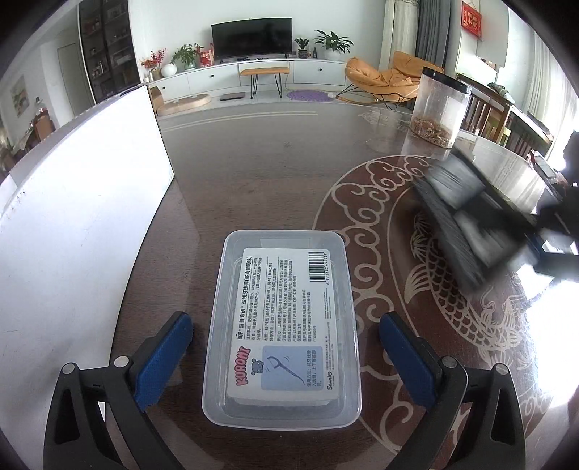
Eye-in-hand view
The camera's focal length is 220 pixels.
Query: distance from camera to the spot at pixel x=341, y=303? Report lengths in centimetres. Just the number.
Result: 9.5
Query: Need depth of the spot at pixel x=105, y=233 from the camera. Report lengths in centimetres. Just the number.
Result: 11.0
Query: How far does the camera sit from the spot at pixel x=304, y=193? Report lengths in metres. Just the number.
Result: 0.181
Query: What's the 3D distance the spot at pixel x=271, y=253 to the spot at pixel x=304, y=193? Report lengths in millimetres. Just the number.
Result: 88
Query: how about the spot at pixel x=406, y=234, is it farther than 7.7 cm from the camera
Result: yes
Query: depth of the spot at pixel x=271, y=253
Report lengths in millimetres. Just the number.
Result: 112
